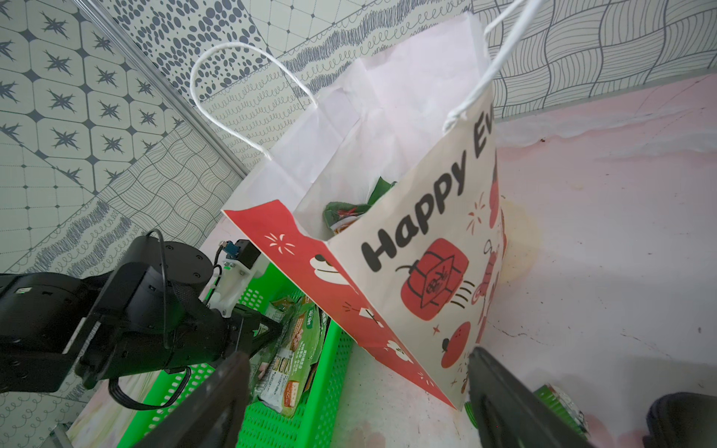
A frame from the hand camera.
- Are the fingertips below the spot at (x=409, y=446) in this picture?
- no
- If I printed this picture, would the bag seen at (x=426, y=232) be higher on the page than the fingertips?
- yes
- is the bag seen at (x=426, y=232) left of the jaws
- no
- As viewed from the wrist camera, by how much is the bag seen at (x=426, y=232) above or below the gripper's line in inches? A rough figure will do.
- up 1 inch
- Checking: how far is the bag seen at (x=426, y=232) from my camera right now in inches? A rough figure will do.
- 5 inches
